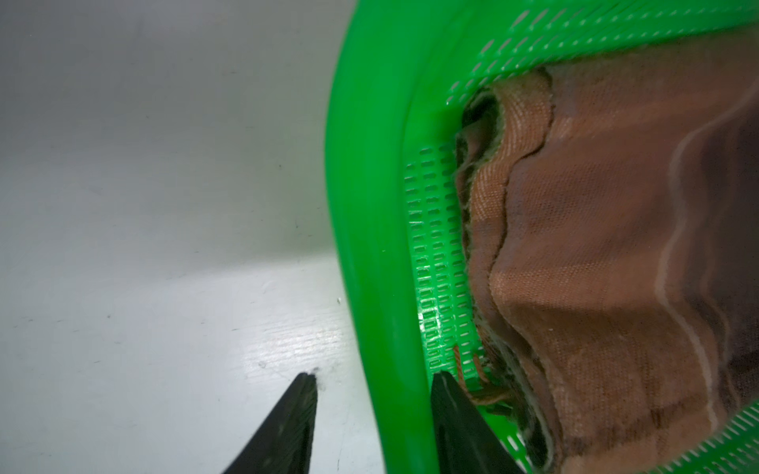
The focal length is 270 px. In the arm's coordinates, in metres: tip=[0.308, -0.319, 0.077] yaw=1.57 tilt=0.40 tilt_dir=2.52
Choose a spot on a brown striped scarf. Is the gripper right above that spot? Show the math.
Brown striped scarf: pixel (607, 178)
Where the gripper would land: (376, 383)
Offset right in the image ≈ 0.131 m
Offset up in the image ≈ 0.069 m
Image right, in the arm's axes = (cos(yaw), sin(yaw)) = (cos(1.57), sin(1.57)) = (0.001, 1.000)
Image up, in the arm's axes = (-sin(yaw), cos(yaw)) = (-1.000, 0.001)
Move = offset right · image right + offset up · image up = 0.131 · (0.001, 1.000) + 0.069 · (-1.000, 0.001) = (-0.069, 0.131) m
New position = tip + move = (0.308, -0.319) + (-0.069, 0.131) = (0.239, -0.188) m
Distance to move = √((-0.069)² + 0.131²) = 0.148 m
Lined up (within 0.02 m)? 0.148 ≥ 0.02, so no
